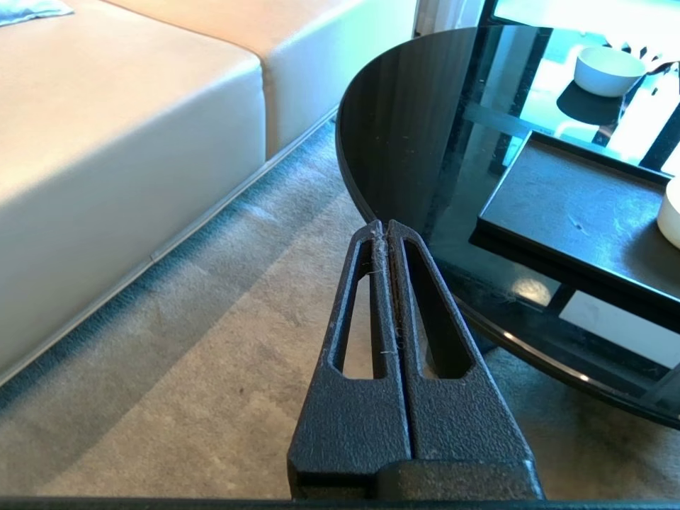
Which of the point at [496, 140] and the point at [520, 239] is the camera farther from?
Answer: the point at [496, 140]
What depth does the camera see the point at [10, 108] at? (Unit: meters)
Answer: 0.704m
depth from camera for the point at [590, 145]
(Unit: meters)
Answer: 0.713m
